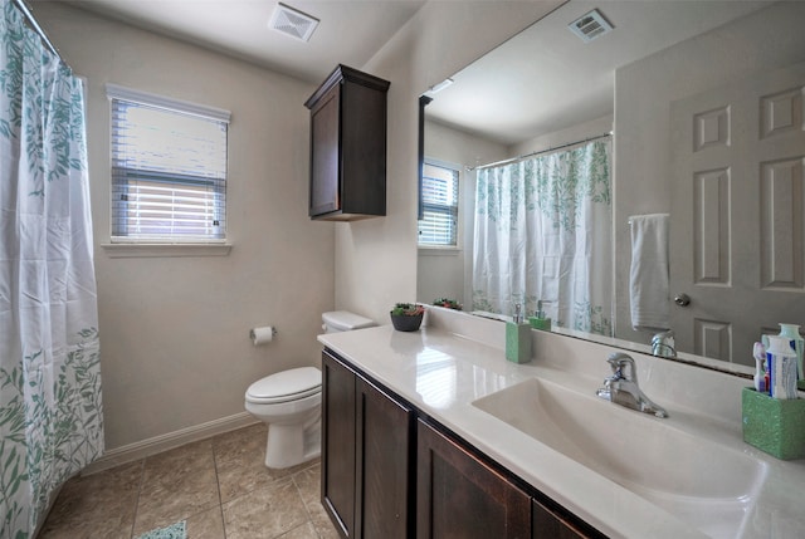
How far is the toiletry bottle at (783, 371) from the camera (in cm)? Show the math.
Endpoints: (780, 336), (782, 399)
Actual size: about 12.1 cm
Apparent size = sqrt((782 - 780)^2 + (399 - 336)^2) = 63 px
Focal length: about 320 px
Depth = focal length * actual size / apparent size = 320 * 12.1 / 63 = 61.5 cm
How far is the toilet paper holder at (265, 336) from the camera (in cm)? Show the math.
Endpoints: (249, 333), (276, 333)
Actual size: about 19.2 cm
Apparent size = 276 - 249 = 27 px
Depth = focal length * actual size / apparent size = 320 * 19.2 / 27 = 227.6 cm
